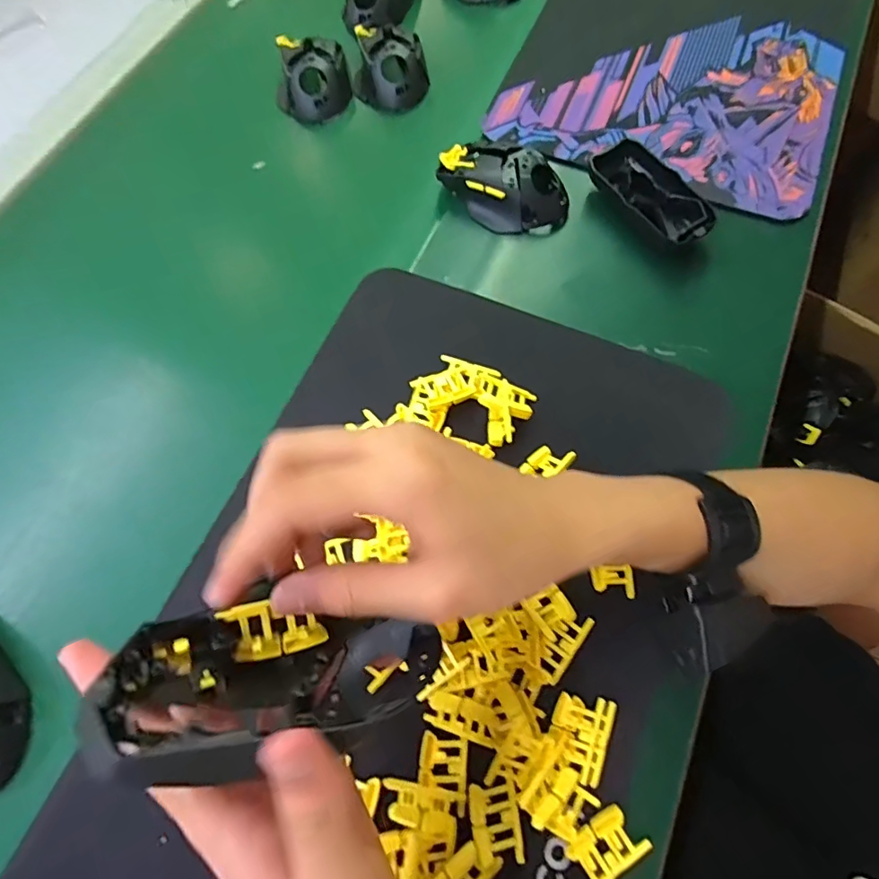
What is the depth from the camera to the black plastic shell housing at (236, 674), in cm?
20.5
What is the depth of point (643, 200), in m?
0.415
